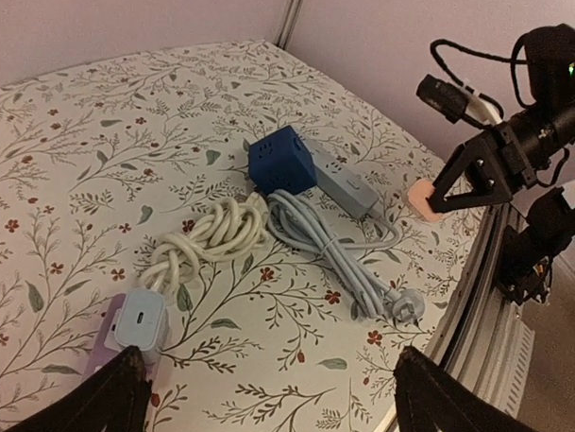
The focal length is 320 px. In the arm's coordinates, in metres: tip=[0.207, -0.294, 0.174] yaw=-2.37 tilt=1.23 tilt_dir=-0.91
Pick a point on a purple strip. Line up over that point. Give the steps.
Purple strip: at (103, 336)
Where the gripper would land: (206, 418)
Offset right in the image ≈ -0.088 m
Offset up in the image ≈ 0.046 m
Image right, in the arm's axes = (cos(yaw), sin(yaw)) = (cos(-2.37), sin(-2.37)) = (-0.717, -0.697)
Image up, in the arm's axes = (-sin(yaw), cos(yaw)) = (0.697, -0.717)
Move = offset right × image right + offset up × image up = -0.088 × (-0.717, -0.697) + 0.046 × (0.697, -0.717) = (0.095, 0.028) m
Target = tip + move = (0.207, -0.294) + (0.095, 0.028) = (0.302, -0.266) m
Distance to move = √(0.095² + 0.028²) = 0.099 m
Lined up before the move (within 0.02 m)? 0.099 ≥ 0.02, so no
